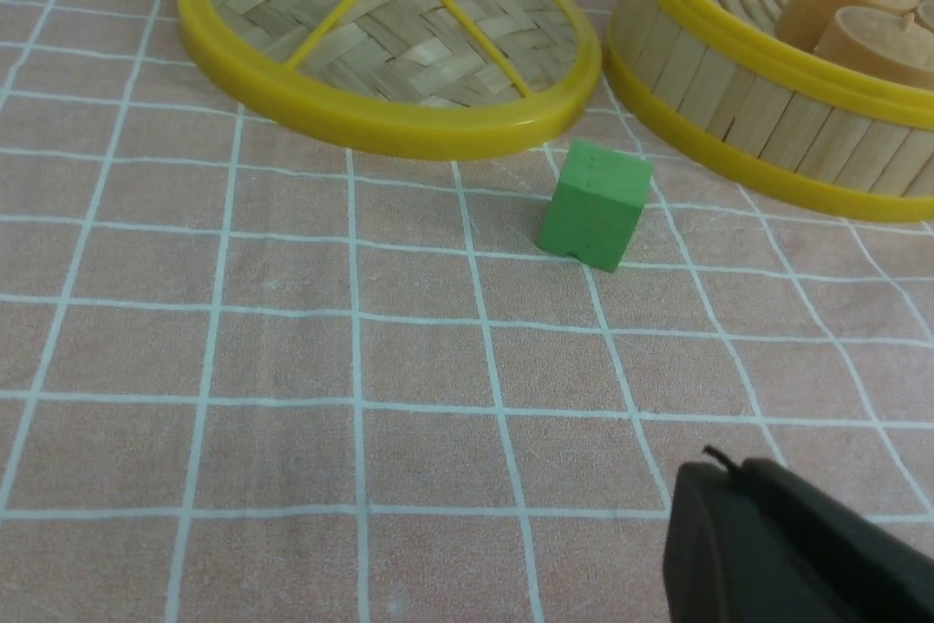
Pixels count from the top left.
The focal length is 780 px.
Relative to the round steamer basket at x=836, y=140, is the camera's pointing error a rightward one? Answer: no
Laying a cloth over one half of the frame, left or right, which half leaves the round steamer basket at x=836, y=140 covered? Answer: right
